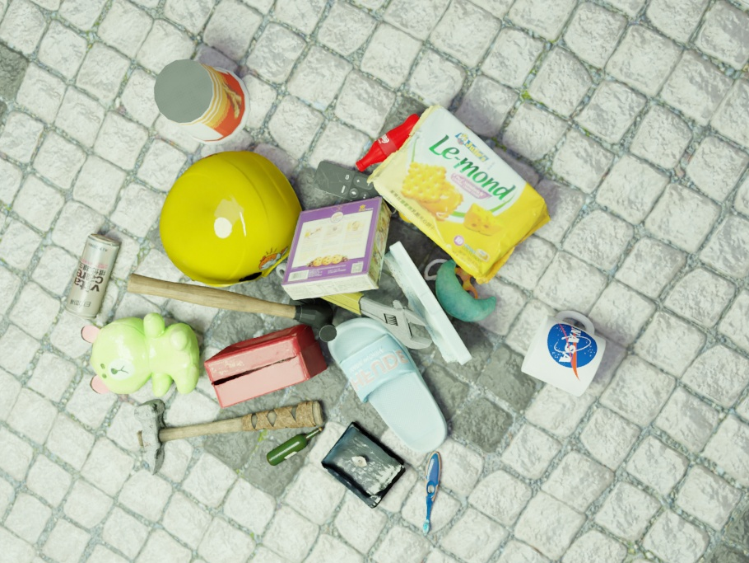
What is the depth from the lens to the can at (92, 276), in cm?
126.2
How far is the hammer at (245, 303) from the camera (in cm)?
113.3
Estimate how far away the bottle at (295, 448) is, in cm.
122.9
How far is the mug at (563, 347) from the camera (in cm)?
111.2
